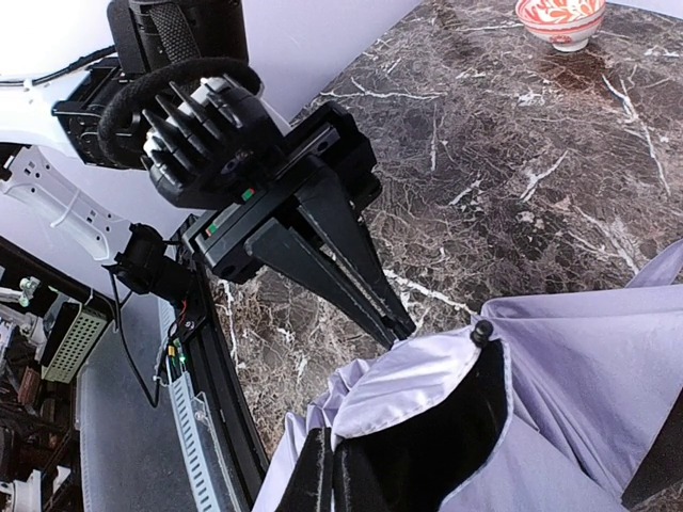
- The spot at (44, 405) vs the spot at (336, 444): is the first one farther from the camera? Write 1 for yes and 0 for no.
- 1
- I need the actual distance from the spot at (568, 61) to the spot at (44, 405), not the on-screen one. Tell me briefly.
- Somewhere around 3643mm.
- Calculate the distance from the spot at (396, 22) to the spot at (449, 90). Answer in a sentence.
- My estimate is 323mm.
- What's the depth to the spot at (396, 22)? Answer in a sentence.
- Its depth is about 623mm.
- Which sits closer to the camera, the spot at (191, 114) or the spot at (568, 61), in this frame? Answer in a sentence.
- The spot at (191, 114) is closest.
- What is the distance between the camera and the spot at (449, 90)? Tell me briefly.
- About 424mm from the camera.
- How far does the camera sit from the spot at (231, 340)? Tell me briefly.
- Around 441mm.
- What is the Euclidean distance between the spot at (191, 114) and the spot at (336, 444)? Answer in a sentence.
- I'd say 88mm.
